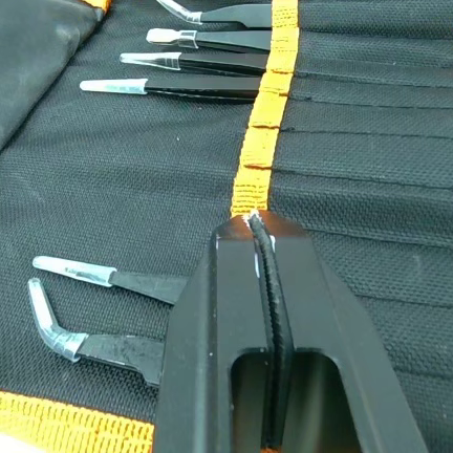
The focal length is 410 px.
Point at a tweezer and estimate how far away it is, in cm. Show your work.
Position in the image: (222, 64)
Edge pixels: (119, 60), (265, 65)
Span in pixels = √((265 - 119)² + (65 - 60)²) = 146 px
Physical span ≈ 5.8 cm
Depth = focal length × physical span / span in pixels = 410 × 5.8 / 146 = 16.3 cm
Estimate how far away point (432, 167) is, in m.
0.105
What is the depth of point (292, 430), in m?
0.063
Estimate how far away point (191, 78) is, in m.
0.148
